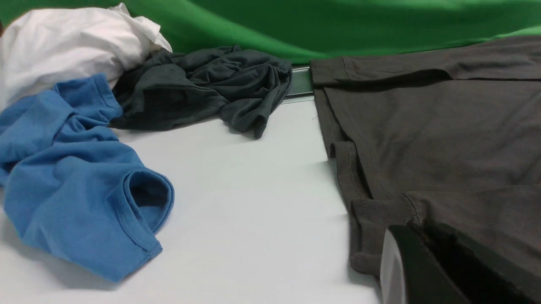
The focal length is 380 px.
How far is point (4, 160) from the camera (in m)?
0.383
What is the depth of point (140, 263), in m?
0.299
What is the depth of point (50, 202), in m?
0.315
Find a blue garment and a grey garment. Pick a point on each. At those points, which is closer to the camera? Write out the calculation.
Blue garment: at (89, 202), depth: about 32.2 cm
Grey garment: at (228, 81), depth: about 50.4 cm
Comparison: 32.2 < 50.4
Closer: blue garment
